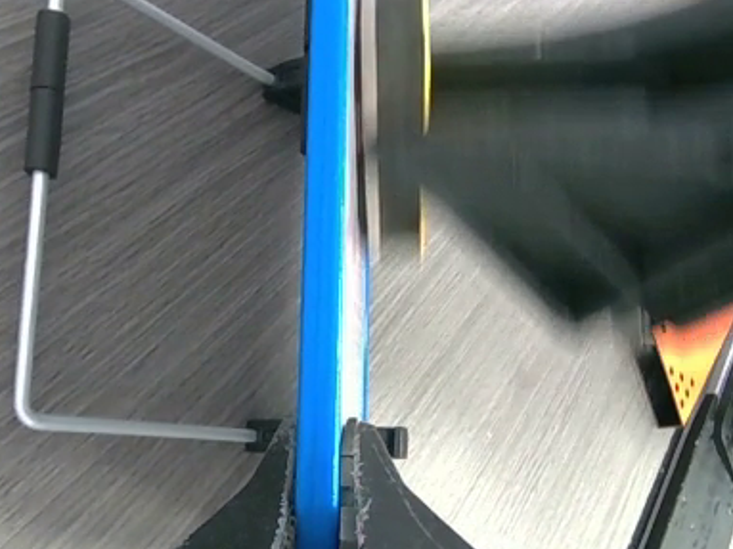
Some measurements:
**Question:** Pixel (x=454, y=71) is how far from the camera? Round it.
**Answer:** around 21 centimeters

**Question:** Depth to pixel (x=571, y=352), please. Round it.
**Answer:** around 50 centimeters

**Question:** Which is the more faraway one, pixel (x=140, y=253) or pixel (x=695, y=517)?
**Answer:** pixel (x=695, y=517)

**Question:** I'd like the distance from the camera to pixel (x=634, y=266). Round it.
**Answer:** around 20 centimeters

